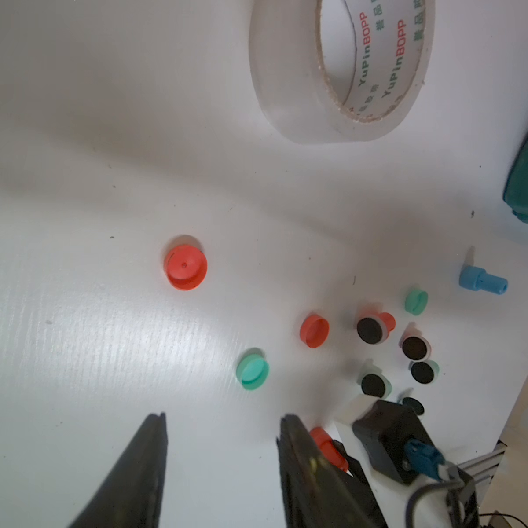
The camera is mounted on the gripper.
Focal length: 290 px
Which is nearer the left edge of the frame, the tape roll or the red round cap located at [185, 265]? the red round cap
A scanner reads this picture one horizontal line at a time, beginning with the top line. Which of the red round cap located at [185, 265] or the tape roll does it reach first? the tape roll
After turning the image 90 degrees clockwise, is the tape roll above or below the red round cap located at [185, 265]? below
